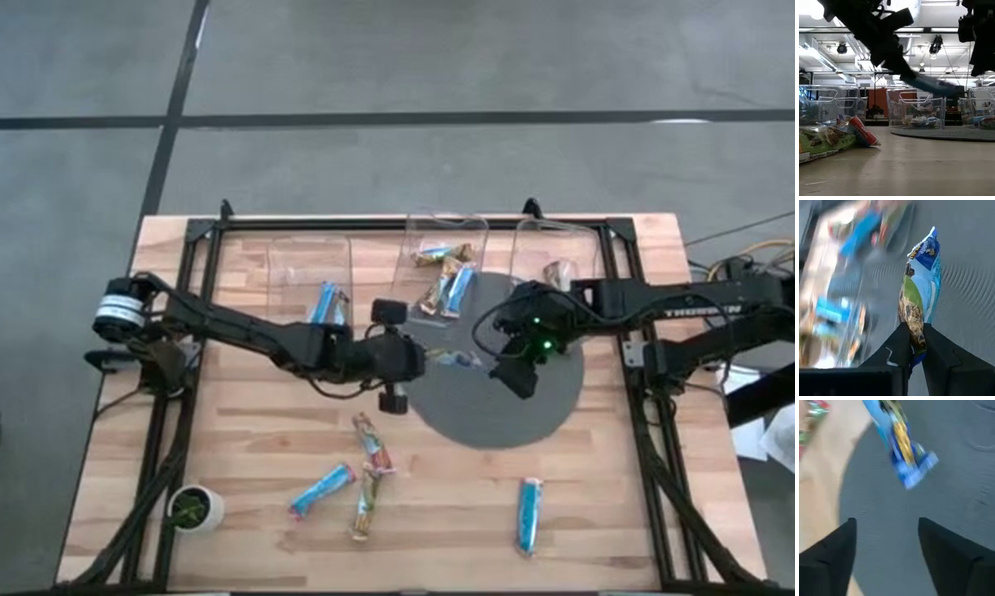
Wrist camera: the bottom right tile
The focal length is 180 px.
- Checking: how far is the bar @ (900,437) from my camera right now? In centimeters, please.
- approx. 13.1 cm
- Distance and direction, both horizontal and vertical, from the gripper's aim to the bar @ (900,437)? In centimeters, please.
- right by 0.8 cm, up by 5.1 cm
